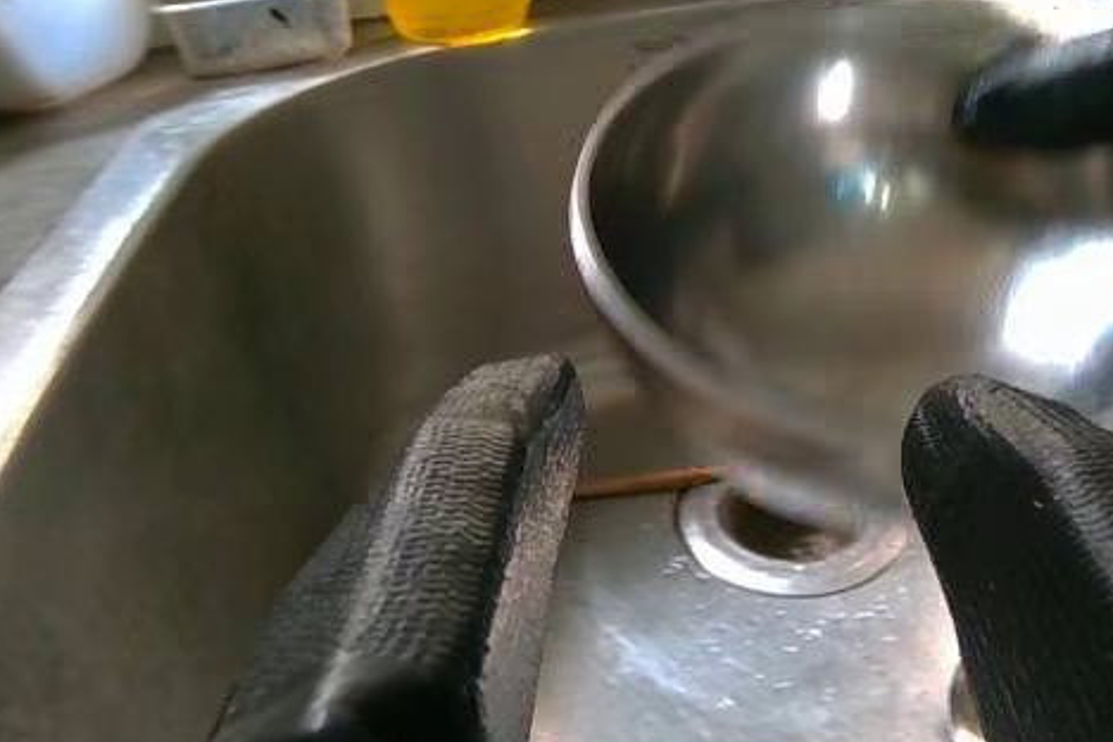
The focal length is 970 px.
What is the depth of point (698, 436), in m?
0.202
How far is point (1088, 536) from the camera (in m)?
0.068
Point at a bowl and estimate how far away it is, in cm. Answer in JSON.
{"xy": [797, 253], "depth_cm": 27.6}
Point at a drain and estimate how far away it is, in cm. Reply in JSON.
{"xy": [755, 550], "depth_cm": 42.7}
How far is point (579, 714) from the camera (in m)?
0.359
